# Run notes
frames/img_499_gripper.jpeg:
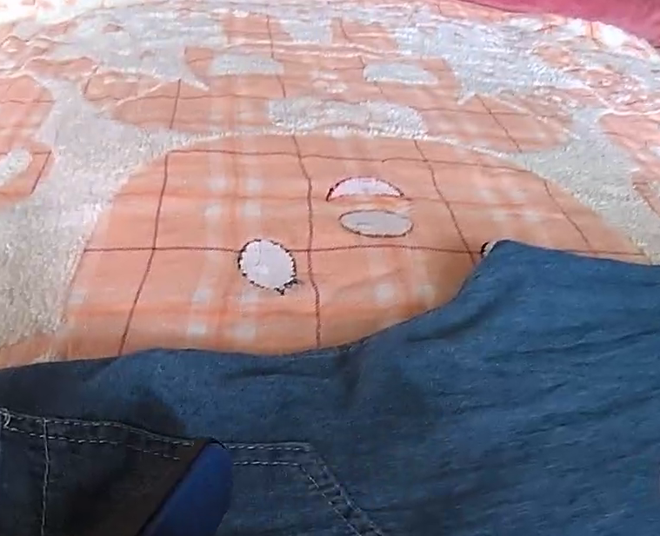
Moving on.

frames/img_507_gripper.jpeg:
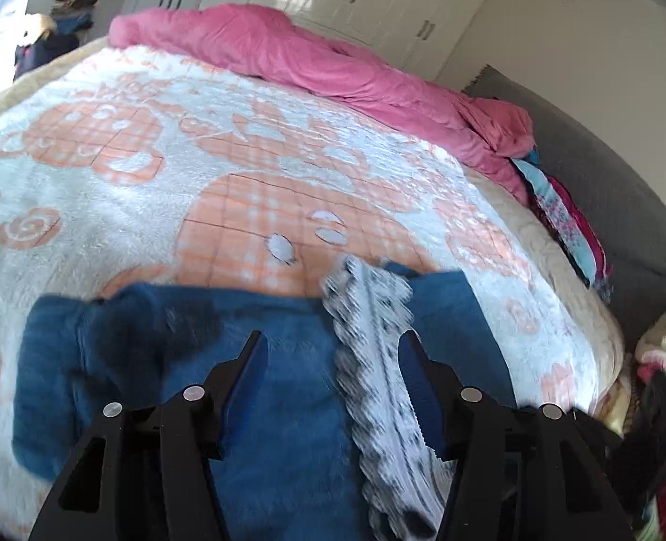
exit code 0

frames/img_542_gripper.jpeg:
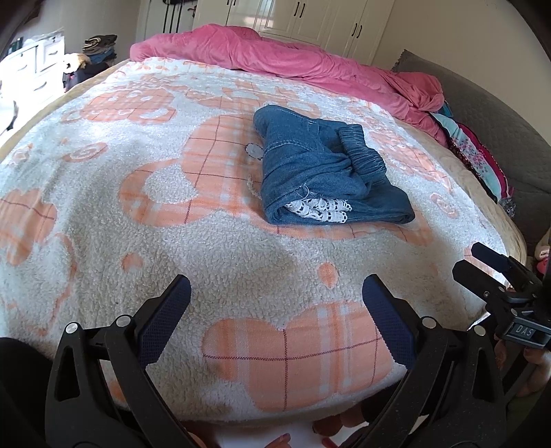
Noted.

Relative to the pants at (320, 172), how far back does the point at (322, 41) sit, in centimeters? around 175.6 centimetres
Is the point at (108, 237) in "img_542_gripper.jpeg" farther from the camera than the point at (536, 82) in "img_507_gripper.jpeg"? no
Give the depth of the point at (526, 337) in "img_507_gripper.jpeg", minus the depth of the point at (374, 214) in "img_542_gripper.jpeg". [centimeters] 12.3 centimetres
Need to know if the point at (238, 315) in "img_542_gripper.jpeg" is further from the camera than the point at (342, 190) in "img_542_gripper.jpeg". no
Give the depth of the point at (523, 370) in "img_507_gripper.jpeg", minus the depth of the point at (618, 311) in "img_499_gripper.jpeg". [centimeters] 6.7 centimetres
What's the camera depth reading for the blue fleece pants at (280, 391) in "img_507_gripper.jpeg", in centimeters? around 15.1 centimetres
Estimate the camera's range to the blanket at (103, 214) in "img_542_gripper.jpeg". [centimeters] around 13.5 centimetres
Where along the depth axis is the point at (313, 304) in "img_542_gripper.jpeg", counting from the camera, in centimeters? around 14.2 centimetres
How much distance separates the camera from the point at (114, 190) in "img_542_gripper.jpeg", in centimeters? around 15.4 centimetres
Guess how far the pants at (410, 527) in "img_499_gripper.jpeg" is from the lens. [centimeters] around 13.7 centimetres
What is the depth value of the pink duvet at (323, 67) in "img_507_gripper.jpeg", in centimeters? around 64.0 centimetres
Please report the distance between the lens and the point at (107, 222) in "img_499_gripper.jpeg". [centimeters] around 24.4 centimetres
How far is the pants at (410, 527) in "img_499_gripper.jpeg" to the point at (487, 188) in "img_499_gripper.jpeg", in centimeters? around 21.2 centimetres
